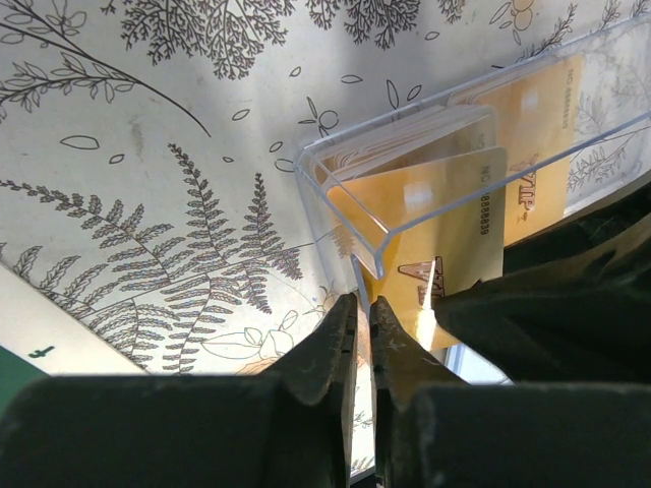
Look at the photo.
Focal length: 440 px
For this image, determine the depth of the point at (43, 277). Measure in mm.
About 139 mm
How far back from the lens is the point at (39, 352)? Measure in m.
About 0.149 m
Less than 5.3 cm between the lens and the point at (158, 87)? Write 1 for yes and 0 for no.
0
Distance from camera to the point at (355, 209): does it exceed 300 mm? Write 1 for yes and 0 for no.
0
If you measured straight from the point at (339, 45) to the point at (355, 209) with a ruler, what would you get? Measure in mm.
About 53 mm
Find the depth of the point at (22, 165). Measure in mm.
About 122 mm
